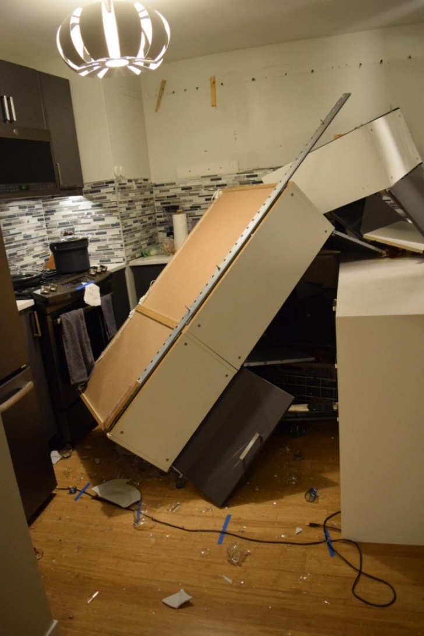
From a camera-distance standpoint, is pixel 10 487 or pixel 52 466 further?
pixel 52 466

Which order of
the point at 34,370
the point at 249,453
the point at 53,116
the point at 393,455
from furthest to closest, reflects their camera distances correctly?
the point at 53,116, the point at 34,370, the point at 249,453, the point at 393,455

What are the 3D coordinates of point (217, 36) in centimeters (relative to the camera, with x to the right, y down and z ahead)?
(4, -196, 333)

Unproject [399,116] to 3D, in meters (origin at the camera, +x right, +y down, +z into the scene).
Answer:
(1.03, -1.11, 2.63)

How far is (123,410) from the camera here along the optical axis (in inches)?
85.0

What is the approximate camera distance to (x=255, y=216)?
2203 millimetres

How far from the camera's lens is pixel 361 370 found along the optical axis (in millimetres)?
1729

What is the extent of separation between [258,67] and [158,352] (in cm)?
271

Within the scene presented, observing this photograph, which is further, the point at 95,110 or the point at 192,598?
the point at 95,110

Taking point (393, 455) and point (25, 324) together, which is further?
point (25, 324)

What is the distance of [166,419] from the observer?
218cm

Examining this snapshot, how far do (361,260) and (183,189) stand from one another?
1.93 m

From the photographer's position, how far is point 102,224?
3.69m

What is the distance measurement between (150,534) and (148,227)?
2.70m

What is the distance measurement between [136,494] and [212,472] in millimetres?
411

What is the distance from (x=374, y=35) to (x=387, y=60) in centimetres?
21

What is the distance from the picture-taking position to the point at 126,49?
72.0 inches

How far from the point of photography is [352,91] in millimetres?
3645

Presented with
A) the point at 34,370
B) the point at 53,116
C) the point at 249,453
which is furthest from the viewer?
the point at 53,116

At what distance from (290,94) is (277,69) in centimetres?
21

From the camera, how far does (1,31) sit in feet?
9.09

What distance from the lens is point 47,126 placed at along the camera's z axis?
3.19 meters

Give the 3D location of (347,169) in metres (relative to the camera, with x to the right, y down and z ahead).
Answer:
(0.70, -0.77, 2.46)
